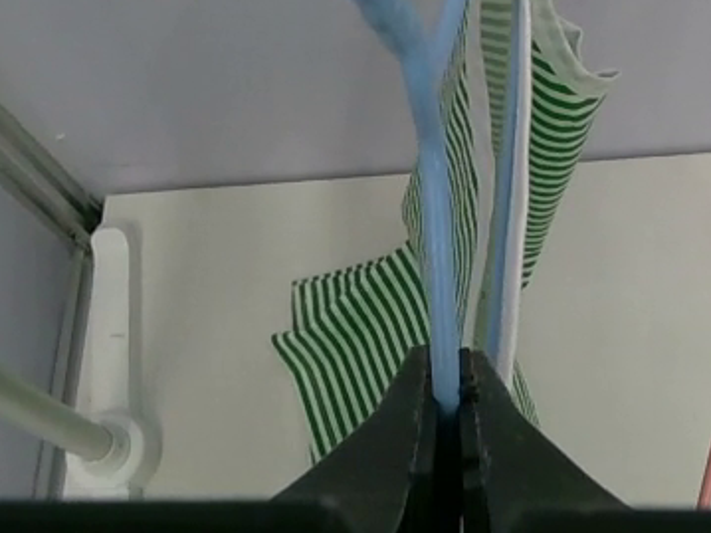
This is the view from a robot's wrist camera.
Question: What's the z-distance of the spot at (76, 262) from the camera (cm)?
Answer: About 69.2 cm.

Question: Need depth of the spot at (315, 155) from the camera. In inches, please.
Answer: About 25.3 in.

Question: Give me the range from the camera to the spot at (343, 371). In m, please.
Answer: About 0.596 m.

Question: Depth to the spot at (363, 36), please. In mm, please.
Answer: About 511 mm.

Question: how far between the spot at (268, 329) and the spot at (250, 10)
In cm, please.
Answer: About 24.7 cm.

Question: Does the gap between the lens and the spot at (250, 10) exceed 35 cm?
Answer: Yes.

